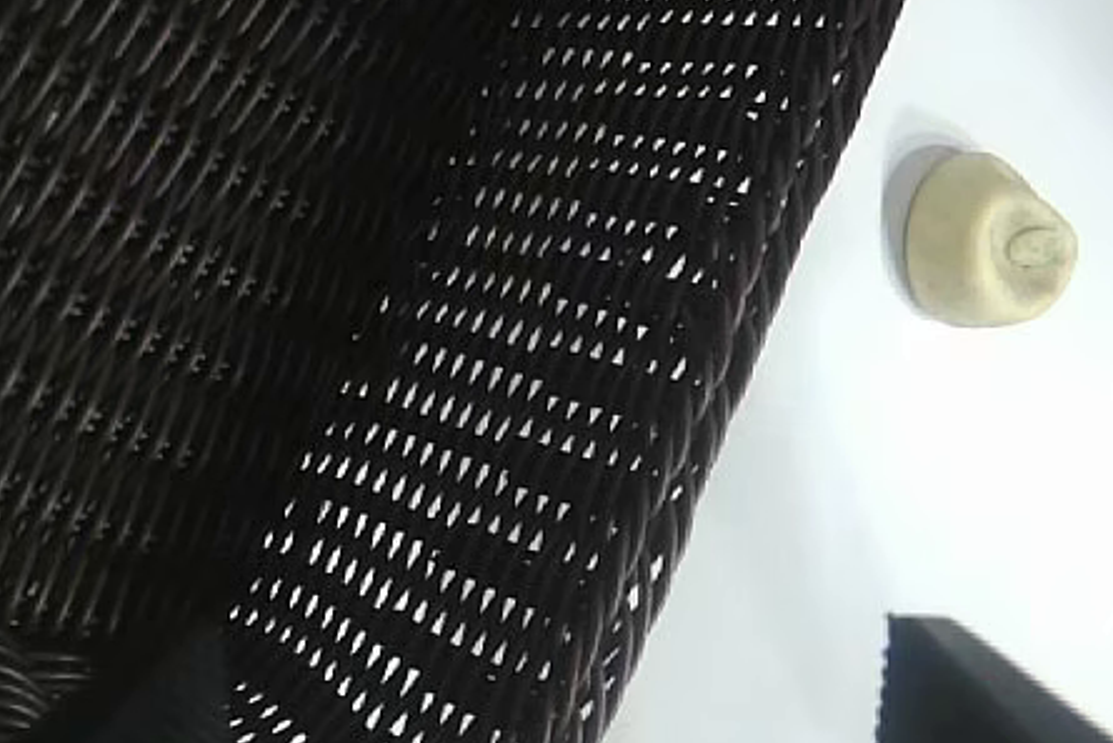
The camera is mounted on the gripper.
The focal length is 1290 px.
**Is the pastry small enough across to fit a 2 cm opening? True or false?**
False

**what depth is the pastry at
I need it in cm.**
Approx. 42.2 cm

